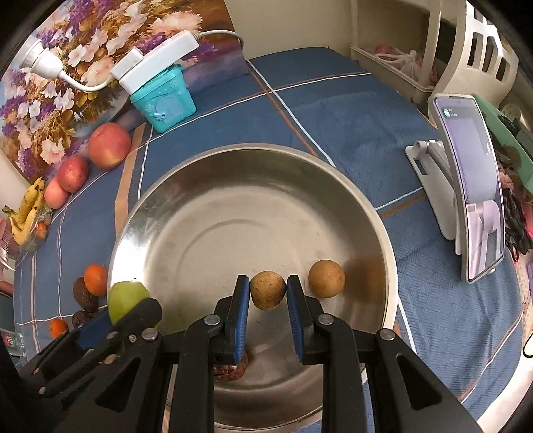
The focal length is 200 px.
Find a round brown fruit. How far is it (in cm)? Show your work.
Pixel: (267, 289)
Edges: (265, 270), (271, 309)
Size in pixels = √((271 − 265)² + (309 − 270)²) = 39 px
True size ≈ 2.4 cm
Depth = focal length × true size ÷ size in pixels = 200 × 2.4 ÷ 39 = 12.3 cm
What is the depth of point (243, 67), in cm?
26.7
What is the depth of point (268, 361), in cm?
12.9
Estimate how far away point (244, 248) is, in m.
0.166
